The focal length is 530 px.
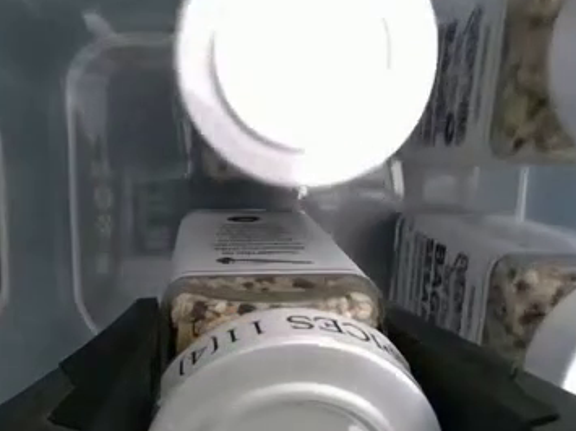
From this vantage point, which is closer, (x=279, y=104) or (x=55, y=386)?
(x=55, y=386)

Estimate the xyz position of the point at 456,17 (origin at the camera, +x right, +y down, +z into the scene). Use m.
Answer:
(0.045, -0.054, 0.153)

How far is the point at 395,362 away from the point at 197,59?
0.058 m

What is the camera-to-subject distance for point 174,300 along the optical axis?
0.095m

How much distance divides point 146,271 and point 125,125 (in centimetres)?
5.7

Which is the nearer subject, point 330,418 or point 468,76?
point 330,418

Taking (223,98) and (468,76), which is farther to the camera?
(468,76)

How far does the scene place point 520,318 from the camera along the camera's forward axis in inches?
4.82

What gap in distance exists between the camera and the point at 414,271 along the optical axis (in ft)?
0.613

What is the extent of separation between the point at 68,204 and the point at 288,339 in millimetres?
145

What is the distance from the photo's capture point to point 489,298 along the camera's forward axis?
135mm

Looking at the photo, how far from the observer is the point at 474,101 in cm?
13.6

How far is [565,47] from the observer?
0.333 feet

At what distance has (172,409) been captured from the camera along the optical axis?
73mm

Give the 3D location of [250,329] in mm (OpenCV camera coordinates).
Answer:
(-6, 17, 78)

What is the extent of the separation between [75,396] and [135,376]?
0.049ft

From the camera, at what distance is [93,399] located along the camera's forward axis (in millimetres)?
62
